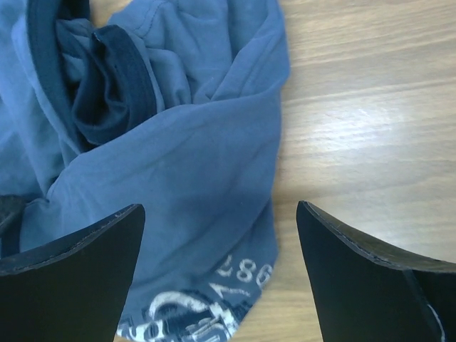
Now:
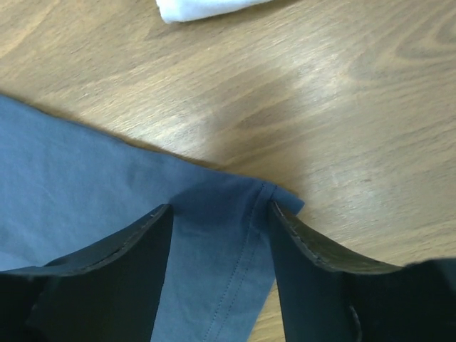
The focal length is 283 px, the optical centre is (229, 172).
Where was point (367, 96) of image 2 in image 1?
out of view
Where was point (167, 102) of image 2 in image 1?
[418, 23]
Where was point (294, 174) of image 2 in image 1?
out of view
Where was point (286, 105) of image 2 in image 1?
out of view
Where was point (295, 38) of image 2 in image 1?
out of view
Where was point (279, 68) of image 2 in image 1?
out of view
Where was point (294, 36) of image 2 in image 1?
out of view
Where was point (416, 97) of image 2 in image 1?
out of view
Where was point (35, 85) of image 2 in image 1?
out of view
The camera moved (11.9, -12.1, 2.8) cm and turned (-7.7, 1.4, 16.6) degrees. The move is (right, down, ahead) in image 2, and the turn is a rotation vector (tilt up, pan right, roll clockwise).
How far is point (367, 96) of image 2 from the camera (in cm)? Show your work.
Same point in image 1: out of view, so can't triangulate
Estimated depth ≈ 13.3 cm
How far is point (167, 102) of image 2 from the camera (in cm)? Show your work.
Same point in image 1: (418, 23)
Lens distortion: small
Corrected for the turn = (418, 23) rotated by (7.7, -1.4, -16.6) degrees = (366, -79)
Parallax in x = 366 - 167 = 199 px
Pixels from centre = 366 - 229 = 137 px
Depth = (focal length · move right - pixels from centre · move ahead) / parallax = (283 · 11.9 - 137 · 2.8) / 199 = (3367.7 - 383.6) / 199 = 2984.1 / 199 = 15.0 cm
